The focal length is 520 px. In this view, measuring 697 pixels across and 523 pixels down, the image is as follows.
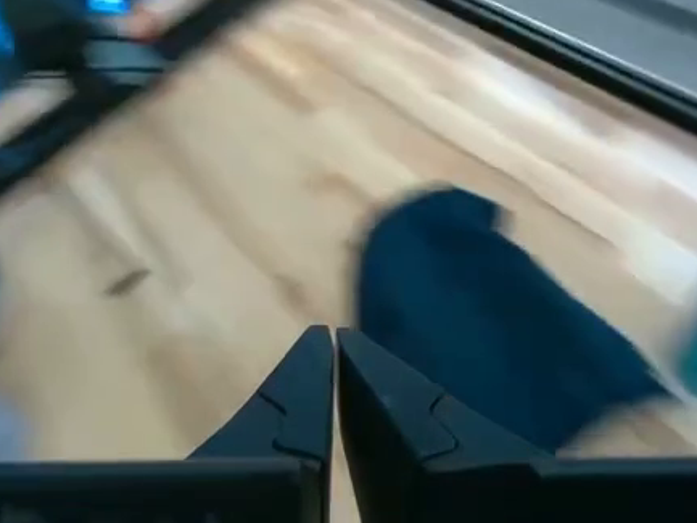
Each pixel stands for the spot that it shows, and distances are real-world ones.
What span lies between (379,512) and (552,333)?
0.343m

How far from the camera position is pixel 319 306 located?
46.5 centimetres

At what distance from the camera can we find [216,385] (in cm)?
44.6

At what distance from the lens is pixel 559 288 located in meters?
0.408

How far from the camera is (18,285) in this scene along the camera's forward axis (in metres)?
0.542

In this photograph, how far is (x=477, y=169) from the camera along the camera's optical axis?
0.505 meters

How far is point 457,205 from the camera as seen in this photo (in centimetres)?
46.0

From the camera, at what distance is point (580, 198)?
0.471 meters

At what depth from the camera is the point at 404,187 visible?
511 millimetres

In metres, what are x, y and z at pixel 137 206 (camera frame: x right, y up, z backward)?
(-0.236, 0.061, -0.564)

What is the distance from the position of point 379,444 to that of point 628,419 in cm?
36.6

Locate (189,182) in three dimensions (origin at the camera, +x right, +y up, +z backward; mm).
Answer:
(-177, 88, -567)

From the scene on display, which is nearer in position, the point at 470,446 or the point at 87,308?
the point at 470,446

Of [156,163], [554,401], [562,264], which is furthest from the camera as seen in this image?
[156,163]

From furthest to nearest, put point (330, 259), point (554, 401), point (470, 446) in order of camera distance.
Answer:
point (330, 259) → point (554, 401) → point (470, 446)

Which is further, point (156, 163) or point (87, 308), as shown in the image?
point (156, 163)

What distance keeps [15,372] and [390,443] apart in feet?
1.779

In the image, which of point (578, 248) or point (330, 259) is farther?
point (330, 259)

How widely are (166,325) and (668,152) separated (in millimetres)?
473

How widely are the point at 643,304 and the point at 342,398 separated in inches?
15.35

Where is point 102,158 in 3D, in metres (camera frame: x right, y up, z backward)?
(-0.303, 0.127, -0.615)

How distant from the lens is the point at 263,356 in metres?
0.451

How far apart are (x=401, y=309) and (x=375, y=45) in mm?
355
